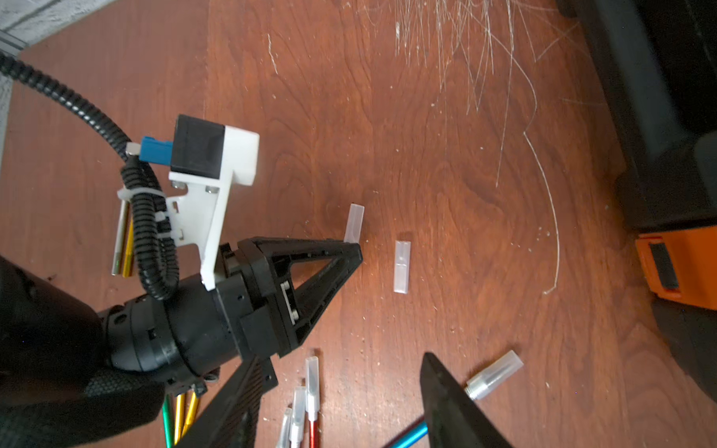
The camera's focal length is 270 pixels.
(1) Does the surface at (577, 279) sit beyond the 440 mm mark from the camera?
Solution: no
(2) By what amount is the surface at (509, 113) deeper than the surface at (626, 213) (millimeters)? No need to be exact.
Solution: about 41 mm
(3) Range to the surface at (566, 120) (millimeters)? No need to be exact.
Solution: about 210 mm
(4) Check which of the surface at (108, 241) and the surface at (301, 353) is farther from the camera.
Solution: the surface at (108, 241)
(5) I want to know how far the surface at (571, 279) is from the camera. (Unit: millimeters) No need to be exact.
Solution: about 199 mm
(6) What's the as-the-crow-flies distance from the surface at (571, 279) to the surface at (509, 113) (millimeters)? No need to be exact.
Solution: about 125 mm
